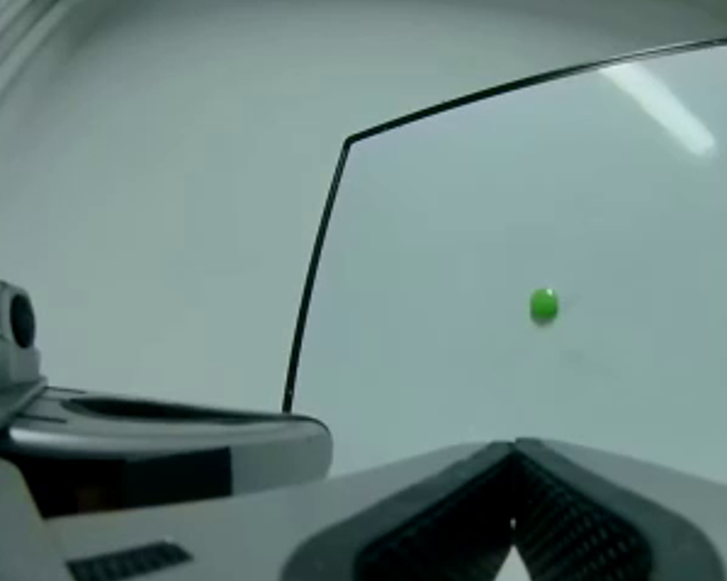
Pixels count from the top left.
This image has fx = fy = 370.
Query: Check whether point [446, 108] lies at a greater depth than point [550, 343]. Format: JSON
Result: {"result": true}
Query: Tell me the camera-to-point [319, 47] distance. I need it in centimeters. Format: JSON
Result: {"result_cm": 131.1}
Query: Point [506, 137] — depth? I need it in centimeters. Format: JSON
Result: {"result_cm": 44.1}
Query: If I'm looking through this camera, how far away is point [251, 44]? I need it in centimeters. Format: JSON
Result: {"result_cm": 134.6}
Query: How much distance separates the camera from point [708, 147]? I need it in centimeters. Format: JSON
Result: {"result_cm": 25.5}
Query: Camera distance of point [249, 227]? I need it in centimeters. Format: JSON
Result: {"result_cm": 116.4}
